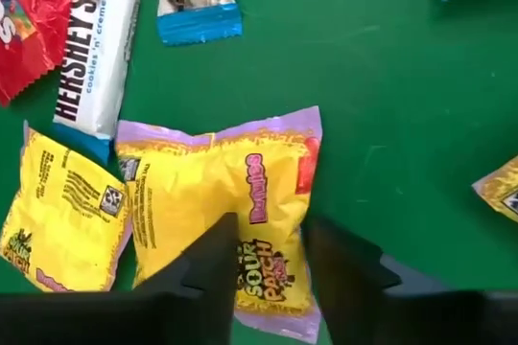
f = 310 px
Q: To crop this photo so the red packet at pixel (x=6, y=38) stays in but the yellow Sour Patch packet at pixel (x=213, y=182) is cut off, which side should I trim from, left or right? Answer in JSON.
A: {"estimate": "right"}
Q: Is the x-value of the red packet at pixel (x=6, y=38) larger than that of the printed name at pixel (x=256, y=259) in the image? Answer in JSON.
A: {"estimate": "no"}
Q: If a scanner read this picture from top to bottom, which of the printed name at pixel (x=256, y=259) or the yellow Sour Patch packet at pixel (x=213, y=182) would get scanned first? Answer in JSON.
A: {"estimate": "the yellow Sour Patch packet"}
